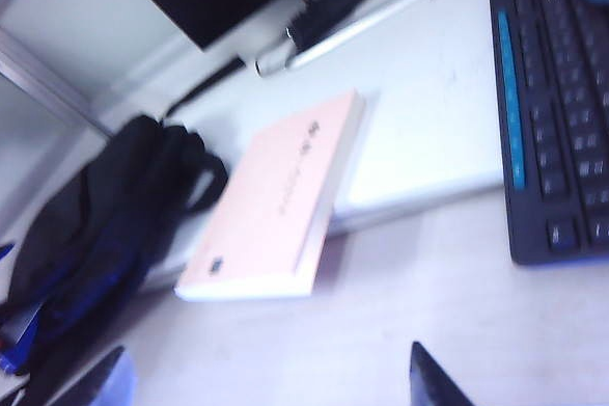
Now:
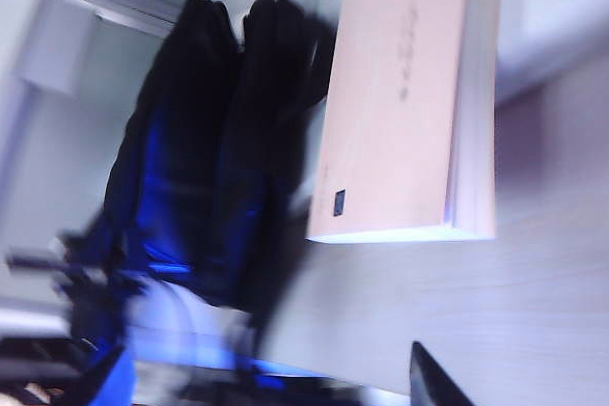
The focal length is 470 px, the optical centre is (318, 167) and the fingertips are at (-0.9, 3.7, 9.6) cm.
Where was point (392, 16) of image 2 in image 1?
[283, 168]
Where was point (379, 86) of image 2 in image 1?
[265, 203]
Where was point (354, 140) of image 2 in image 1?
[237, 230]
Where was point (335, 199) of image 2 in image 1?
[212, 262]
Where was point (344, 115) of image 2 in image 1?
[232, 216]
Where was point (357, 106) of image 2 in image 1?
[245, 212]
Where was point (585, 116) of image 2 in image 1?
[365, 253]
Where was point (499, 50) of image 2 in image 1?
[334, 204]
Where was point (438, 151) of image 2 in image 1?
[296, 241]
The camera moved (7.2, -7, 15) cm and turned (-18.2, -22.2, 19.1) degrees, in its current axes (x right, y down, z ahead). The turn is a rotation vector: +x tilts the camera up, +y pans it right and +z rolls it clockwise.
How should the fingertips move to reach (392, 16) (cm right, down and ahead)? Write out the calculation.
Same point in image 1: (283, 168)
Lens distortion: small
Without the rotation = (283, 168) rotated by (18.2, 22.2, -19.1) degrees = (447, -9)
Shift in x = 447 − 392 = 55 px
Pixels from centre = 447 − 318 = 129 px
Depth = (focal length × move right − pixels from centre × move ahead) ÷ shift = (470 × 7.2 − 129 × 15) ÷ 55 = (3384 − 1935) ÷ 55 = 1449 ÷ 55 = 26.3 cm
Right of the camera = (x − centre x) × depth ÷ focal length = (392 − 318) × 26.3 ÷ 470 = 4.1 cm
Down from the camera = (y − centre y) × depth ÷ focal length = (16 − 167) × 26.3 ÷ 470 = -8.4 cm
Offset = (right, down, depth) − fingertips = (4.1, -8.4, 26.3) − (-0.9, 3.7, 9.6) = (5.0, -12.1, 16.7) cm
If I closed now, would that point be between the fingertips? no
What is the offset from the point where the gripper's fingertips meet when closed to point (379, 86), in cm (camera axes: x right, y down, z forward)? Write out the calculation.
Same point in image 1: (265, 203)
Lens distortion: small
Without the rotation = (265, 203) rotated by (18.2, 22.2, -19.1) degrees = (439, 35)
Shift in x = 439 − 379 = 60 px
Pixels from centre = 439 − 318 = 121 px
Depth = (focal length × move right − pixels from centre × move ahead) ÷ shift = (470 × 7.2 − 121 × 15) ÷ 60 = (3384 − 1815) ÷ 60 = 1569 ÷ 60 = 26.1 cm
Right of the camera = (x − centre x) × depth ÷ focal length = (379 − 318) × 26.1 ÷ 470 = 3.4 cm
Down from the camera = (y − centre y) × depth ÷ focal length = (86 − 167) × 26.1 ÷ 470 = -4.5 cm
Offset = (right, down, depth) − fingertips = (3.4, -4.5, 26.1) − (-0.9, 3.7, 9.6) = (4.3, -8.2, 16.5) cm
If I closed now, would that point be between the fingertips? no
